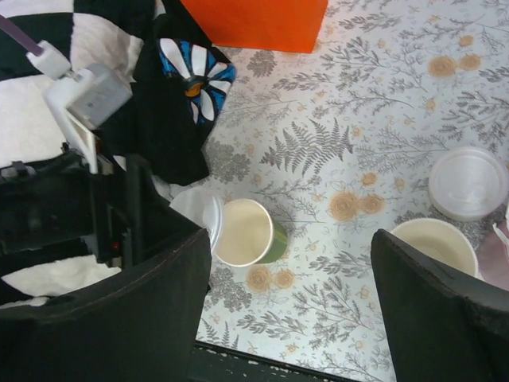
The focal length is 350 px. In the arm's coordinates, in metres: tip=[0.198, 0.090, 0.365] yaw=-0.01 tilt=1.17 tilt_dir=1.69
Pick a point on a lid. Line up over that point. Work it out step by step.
Lid: at (470, 182)
Spot straight below the gripper: (372, 274)
Gap right in the image ≈ 0.135 m
Gap up in the image ≈ 0.109 m
Image right, in the arm's axes = (cos(yaw), sin(yaw)) = (cos(-0.01), sin(-0.01)) = (1.000, -0.010)
Image up, in the arm's axes = (-sin(yaw), cos(yaw)) = (0.010, 1.000)
Move = gap right × image right + gap up × image up = 0.135 × (1.000, -0.010) + 0.109 × (0.010, 1.000) = (0.136, 0.108) m
Target = tip + move = (0.198, 0.090) + (0.136, 0.108) = (0.334, 0.198) m
Length of the move = √(0.136² + 0.108²) = 0.174 m
Lined up already (within 0.02 m)? 0.174 ≥ 0.02, so no
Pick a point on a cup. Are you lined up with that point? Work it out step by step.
Cup: at (252, 243)
Spot straight below the gripper: (372, 274)
Gap right in the image ≈ -0.139 m
Gap up in the image ≈ 0.039 m
Image right, in the arm's axes = (cos(yaw), sin(yaw)) = (cos(-0.01), sin(-0.01)) = (1.000, -0.010)
Image up, in the arm's axes = (-sin(yaw), cos(yaw)) = (0.010, 1.000)
Move = gap right × image right + gap up × image up = -0.139 × (1.000, -0.010) + 0.039 × (0.010, 1.000) = (-0.139, 0.040) m
Target = tip + move = (0.198, 0.090) + (-0.139, 0.040) = (0.059, 0.130) m
Length of the move = √((-0.139)² + 0.040²) = 0.145 m
Lined up (within 0.02 m)? 0.145 ≥ 0.02, so no
